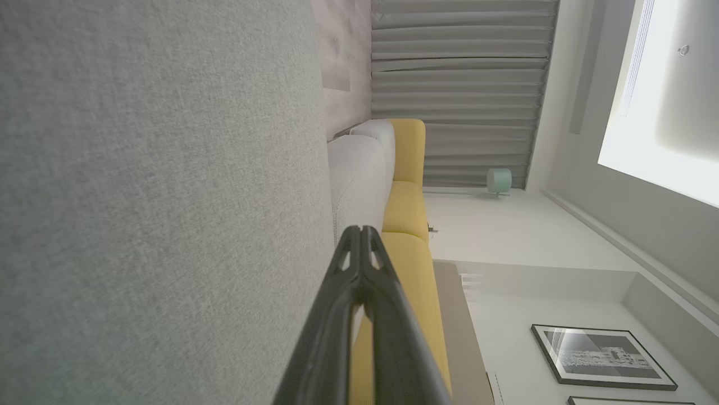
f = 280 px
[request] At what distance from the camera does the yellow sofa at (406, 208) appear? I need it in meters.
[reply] 2.145 meters
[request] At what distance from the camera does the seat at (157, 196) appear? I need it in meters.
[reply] 0.121 meters
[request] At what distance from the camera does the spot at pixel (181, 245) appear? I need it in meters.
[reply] 0.135 meters
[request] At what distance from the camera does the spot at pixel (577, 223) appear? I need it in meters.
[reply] 2.624 meters
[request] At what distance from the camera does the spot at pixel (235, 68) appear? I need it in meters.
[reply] 0.172 meters
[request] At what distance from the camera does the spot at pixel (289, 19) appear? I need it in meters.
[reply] 0.260 meters
